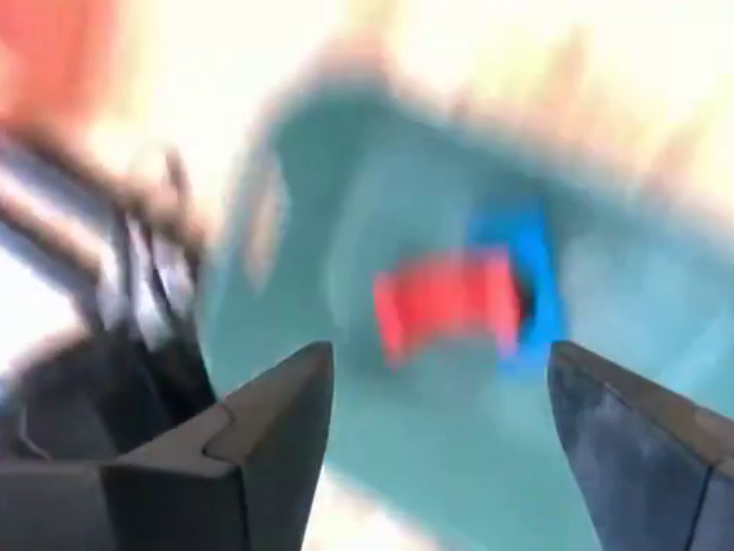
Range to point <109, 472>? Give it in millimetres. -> Maybe 37 millimetres.
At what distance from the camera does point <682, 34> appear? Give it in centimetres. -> Maybe 18.4 centimetres.
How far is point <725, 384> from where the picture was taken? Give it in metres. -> It's about 0.211 metres away.
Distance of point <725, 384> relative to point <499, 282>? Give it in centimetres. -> My estimate is 11.6 centimetres.
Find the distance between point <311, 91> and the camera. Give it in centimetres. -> Around 24.2 centimetres.
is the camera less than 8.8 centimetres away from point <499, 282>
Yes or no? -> No
